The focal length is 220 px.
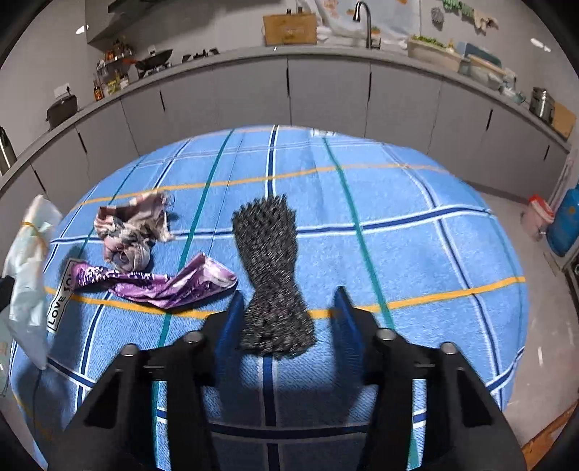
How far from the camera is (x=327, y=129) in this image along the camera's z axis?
1154 mm

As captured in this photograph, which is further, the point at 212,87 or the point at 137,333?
the point at 212,87

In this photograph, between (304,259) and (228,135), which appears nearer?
(304,259)

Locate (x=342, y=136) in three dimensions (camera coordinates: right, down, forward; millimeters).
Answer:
(86, -154, 309)

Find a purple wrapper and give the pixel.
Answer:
(155, 282)

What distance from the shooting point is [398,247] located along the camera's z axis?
168 mm

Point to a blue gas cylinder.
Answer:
(566, 224)

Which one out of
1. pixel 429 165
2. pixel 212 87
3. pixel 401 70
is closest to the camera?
pixel 429 165

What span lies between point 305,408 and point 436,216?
189 millimetres

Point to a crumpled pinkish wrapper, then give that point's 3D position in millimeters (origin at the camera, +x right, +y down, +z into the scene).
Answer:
(132,232), at (-125, -5, 150)

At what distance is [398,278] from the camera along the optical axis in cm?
14.9

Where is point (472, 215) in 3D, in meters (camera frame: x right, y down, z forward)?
(0.187, -0.023, 0.167)

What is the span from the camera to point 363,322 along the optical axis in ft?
0.286

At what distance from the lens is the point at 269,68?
3.047 feet

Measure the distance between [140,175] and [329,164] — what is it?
0.278m

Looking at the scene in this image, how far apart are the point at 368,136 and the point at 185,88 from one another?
1135 millimetres

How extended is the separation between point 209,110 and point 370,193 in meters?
1.310

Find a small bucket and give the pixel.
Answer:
[539,213]

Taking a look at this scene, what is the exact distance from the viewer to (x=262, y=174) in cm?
25.6

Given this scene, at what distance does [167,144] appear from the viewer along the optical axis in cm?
135.6

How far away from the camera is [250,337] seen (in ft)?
0.388
